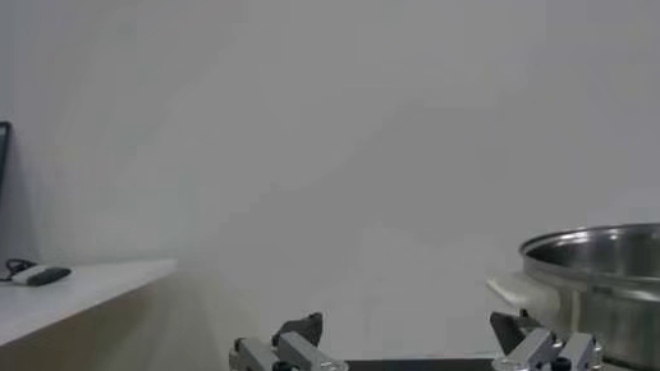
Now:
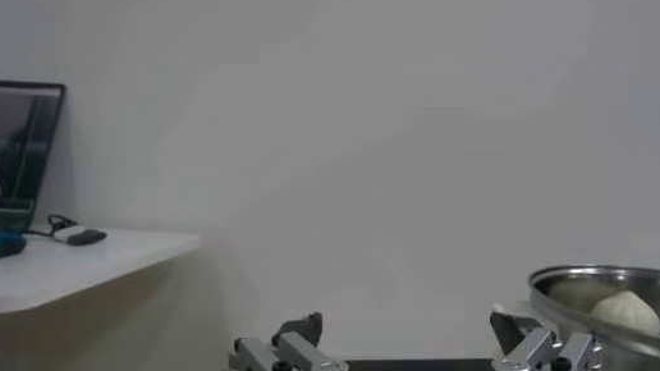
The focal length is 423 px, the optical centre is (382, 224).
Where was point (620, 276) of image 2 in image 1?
[613, 236]
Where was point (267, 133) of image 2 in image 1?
[231, 143]
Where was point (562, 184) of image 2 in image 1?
[538, 153]
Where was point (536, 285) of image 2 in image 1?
[528, 254]
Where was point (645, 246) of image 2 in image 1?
[631, 203]
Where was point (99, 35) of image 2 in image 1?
[38, 65]
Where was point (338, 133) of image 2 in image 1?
[303, 133]
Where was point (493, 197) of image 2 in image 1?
[471, 176]
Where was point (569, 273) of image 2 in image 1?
[560, 239]
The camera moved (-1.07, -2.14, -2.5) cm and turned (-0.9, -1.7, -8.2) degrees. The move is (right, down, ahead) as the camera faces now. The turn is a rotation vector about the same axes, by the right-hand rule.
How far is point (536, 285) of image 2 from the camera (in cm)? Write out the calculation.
Match in image 1: (528, 254)
Lens distortion: small
Corrected for the turn = (528, 254) rotated by (0.9, 1.7, 8.2) degrees = (537, 269)
Shift in y = 269 − 285 = -16 px
Pixels from centre = 269 − 224 = 45 px
Depth = (focal length × move down − pixels from centre × move ahead) / shift = (423 × (-2.14) − 45 × (-2.5)) / (-16) = (-905.22 − (-112.5)) / (-16) = -792.72 / (-16) = 49.5 cm
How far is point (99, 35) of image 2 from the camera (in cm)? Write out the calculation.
Match in image 1: (38, 65)
Lens distortion: small
Corrected for the turn = (38, 65) rotated by (0.9, 1.7, 8.2) degrees = (82, 15)
Shift in y = 15 − 35 = -20 px
Pixels from centre = 15 − 224 = -209 px
Depth = (focal length × move down − pixels from centre × move ahead) / shift = (423 × (-2.14) − (-209) × (-2.5)) / (-20) = (-905.22 − 522.5) / (-20) = -1427.72 / (-20) = 71.4 cm
